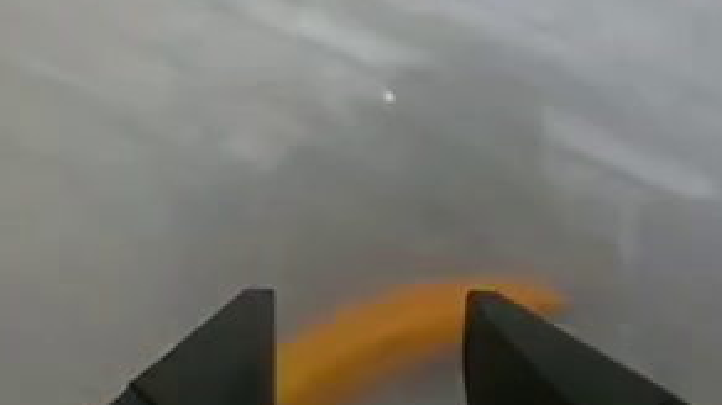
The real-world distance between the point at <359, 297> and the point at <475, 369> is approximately 51 millimeters.
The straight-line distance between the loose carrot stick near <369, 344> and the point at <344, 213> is 24 millimeters.
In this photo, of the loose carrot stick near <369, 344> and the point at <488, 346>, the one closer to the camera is the point at <488, 346>.
